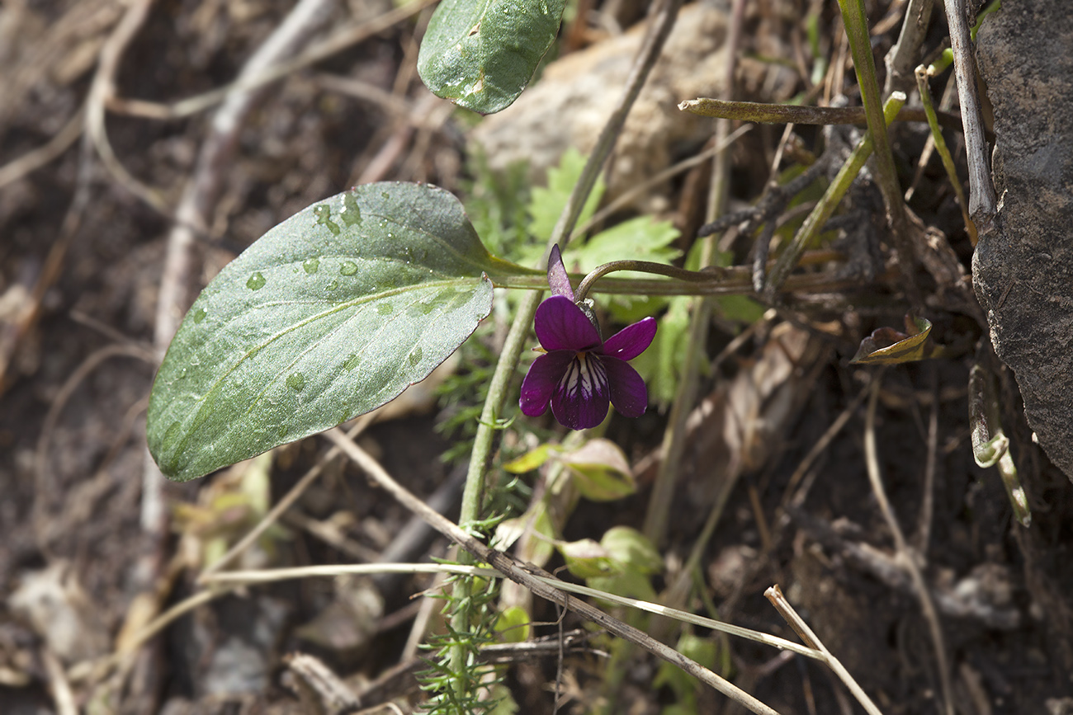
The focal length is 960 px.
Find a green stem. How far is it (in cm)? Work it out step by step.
Location: (827, 204)
Opposite edges: (768, 293), (900, 92)
Span in pixels = sqrt((900 - 768)**2 + (293 - 92)**2) = 240 px
Real span ~ 2.8 cm
Distance from the camera = focal length * real span / span in pixels = 960 * 2.8 / 240 = 11.2 cm
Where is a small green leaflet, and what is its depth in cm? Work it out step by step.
Location: (319, 325)
Opposite edges: (148, 440), (467, 222)
Span in pixels = sqrt((467 - 148)**2 + (440 - 222)**2) = 386 px
Real span ~ 4.3 cm
Distance from the camera = focal length * real span / span in pixels = 960 * 4.3 / 386 = 10.7 cm
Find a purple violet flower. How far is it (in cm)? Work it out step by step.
Location: (582, 362)
Opposite edges: (551, 253), (603, 418)
Span in pixels = sqrt((603 - 551)**2 + (418 - 253)**2) = 173 px
Real span ~ 1.8 cm
Distance from the camera = focal length * real span / span in pixels = 960 * 1.8 / 173 = 10.0 cm
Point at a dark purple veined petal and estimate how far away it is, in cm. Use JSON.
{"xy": [582, 393], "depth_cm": 10.3}
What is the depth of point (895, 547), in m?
0.131
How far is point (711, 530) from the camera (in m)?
0.141
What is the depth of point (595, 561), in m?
0.121
